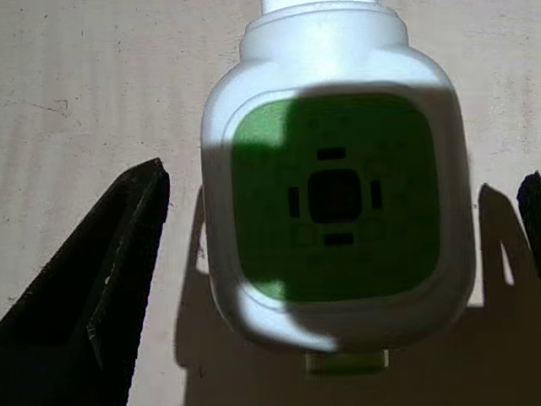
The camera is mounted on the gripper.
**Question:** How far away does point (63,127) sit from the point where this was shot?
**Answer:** The distance from the camera to point (63,127) comes out to 188 mm.

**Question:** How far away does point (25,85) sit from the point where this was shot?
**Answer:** The distance from the camera to point (25,85) comes out to 189 mm.

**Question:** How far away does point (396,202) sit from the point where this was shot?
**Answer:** The distance from the camera to point (396,202) comes out to 96 mm.

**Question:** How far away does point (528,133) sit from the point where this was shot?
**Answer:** The distance from the camera to point (528,133) comes out to 169 mm.

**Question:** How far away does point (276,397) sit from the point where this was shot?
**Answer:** The distance from the camera to point (276,397) comes out to 181 mm.

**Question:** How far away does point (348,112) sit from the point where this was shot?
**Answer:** The distance from the camera to point (348,112) comes out to 97 mm.

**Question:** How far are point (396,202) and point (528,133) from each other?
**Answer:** The distance from point (396,202) to point (528,133) is 97 mm.

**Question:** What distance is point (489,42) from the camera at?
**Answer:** Looking through the camera, point (489,42) is about 172 mm away.

